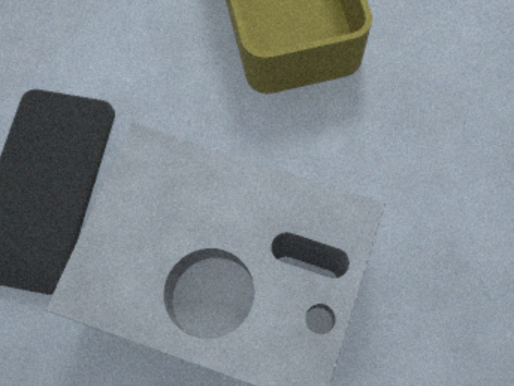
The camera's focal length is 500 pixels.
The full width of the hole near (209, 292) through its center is 5.0 centimeters.
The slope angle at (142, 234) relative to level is 0 degrees.
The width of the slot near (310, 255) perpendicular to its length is 1.7 centimeters.
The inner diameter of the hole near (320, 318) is 1.6 centimeters.
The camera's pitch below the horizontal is 69 degrees.
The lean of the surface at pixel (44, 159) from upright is 90 degrees.
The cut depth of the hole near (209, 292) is 2.3 centimeters.
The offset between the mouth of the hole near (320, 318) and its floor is 1.6 centimeters.
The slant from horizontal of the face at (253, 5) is 0 degrees.
